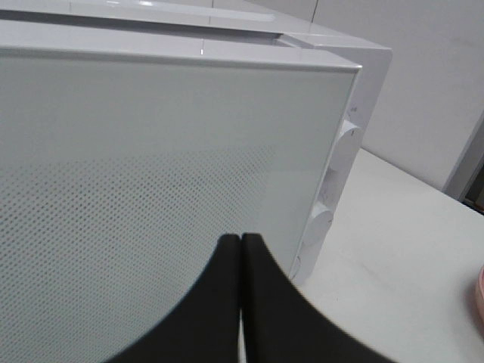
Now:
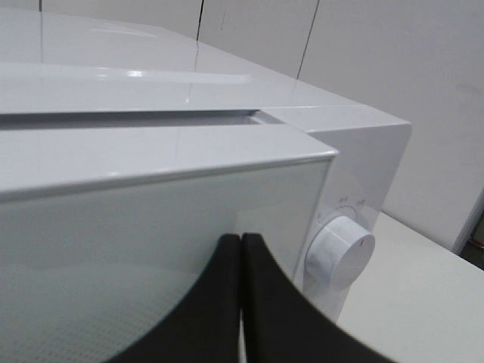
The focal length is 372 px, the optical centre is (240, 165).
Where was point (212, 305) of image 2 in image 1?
on the gripper
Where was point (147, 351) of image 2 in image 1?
on the gripper
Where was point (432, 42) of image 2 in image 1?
out of view
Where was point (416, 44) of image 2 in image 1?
out of view
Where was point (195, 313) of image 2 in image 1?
on the gripper
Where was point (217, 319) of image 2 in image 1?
on the gripper
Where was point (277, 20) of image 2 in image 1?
out of view
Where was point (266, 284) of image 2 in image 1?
on the gripper
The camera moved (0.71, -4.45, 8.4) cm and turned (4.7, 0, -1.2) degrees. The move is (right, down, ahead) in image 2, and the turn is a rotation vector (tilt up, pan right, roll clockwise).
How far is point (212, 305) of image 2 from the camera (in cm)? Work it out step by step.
In image 1: it moves with the camera, so can't triangulate
Depth by eye ≈ 7.7 cm
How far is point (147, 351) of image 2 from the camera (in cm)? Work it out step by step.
In image 1: it moves with the camera, so can't triangulate
Depth by eye ≈ 6.1 cm
